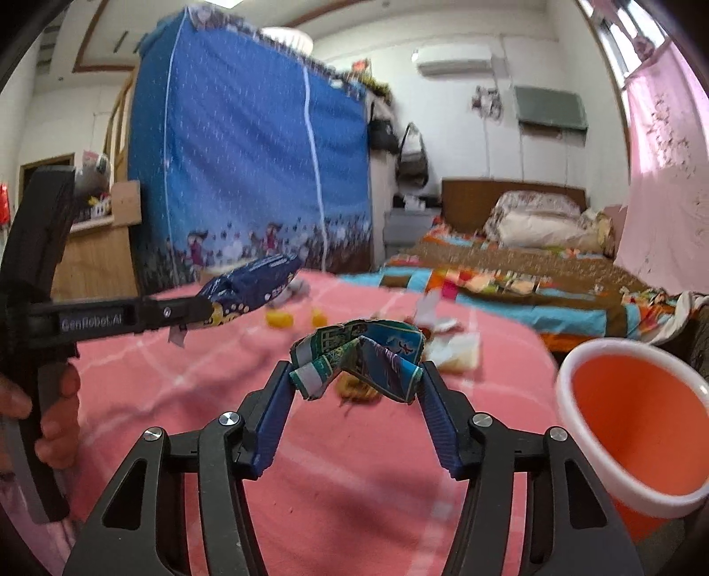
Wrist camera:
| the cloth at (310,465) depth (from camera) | 5.0 inches |
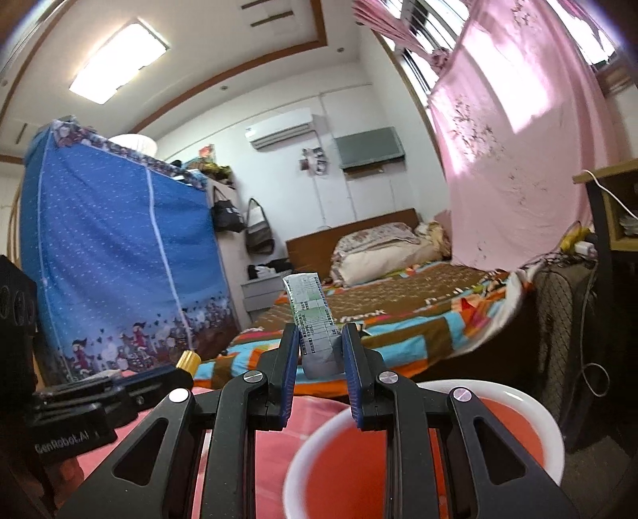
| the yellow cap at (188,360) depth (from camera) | 5.5 inches |
